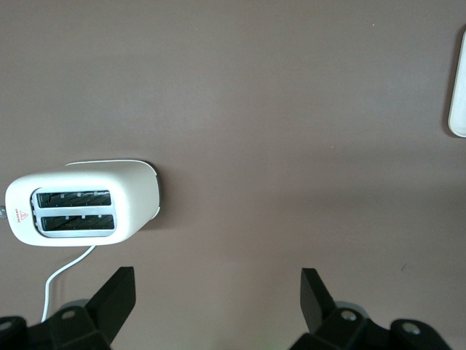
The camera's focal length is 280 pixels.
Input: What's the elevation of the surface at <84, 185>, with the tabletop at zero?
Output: 15.3 cm
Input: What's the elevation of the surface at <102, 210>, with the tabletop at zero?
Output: 14.6 cm
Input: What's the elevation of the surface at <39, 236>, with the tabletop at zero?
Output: 15.1 cm
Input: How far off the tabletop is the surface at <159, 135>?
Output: 0.0 cm
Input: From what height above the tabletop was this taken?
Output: 59.1 cm
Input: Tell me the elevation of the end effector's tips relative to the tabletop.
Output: 44.0 cm
